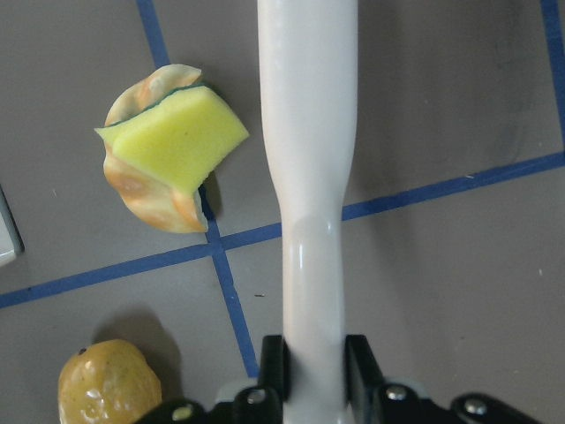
For my depth test, please say which of the surface at (313, 238) and the surface at (102, 140) is the farther object. Answer: The surface at (102, 140), I'd say.
Work out how far the surface at (39, 239) is from the camera's viewpoint. Give it in cm. No need to be exact. Answer: The surface at (39, 239) sits about 28 centimeters away.
What's the depth of the surface at (306, 85) in this frame? Give it in cm. No need to be exact. Answer: About 16 centimeters from the camera.
Compute the depth of the surface at (6, 131) in camera coordinates. Give it in cm. No need to be exact. Answer: Approximately 27 centimeters.
Depth to the surface at (221, 389), please. Give it in cm. No need to be exact. Answer: About 28 centimeters from the camera.
The surface at (496, 384) from the surface at (313, 238), distance? Give it in cm. No need to be exact. Answer: Best guess: 23 centimeters.
What depth does the camera see the surface at (496, 384) at? Give it in cm. No need to be exact. Answer: About 30 centimeters.
